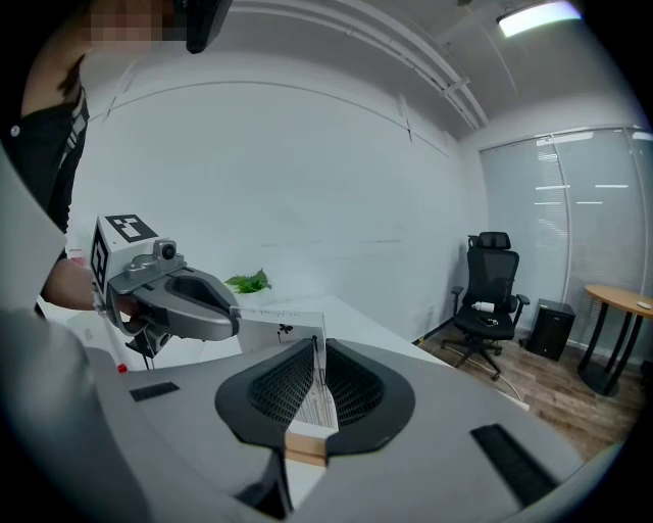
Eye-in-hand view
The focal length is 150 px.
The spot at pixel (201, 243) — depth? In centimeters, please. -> Roughly 63.8 cm.
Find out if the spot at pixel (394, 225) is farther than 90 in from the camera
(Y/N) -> N
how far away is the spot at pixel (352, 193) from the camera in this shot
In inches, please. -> Maybe 35.6 in.
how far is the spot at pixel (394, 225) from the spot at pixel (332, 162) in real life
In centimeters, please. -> ~60.3 cm
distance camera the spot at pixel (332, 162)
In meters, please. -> Roughly 0.837 m from the viewpoint.
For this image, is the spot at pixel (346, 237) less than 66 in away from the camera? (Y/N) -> Y
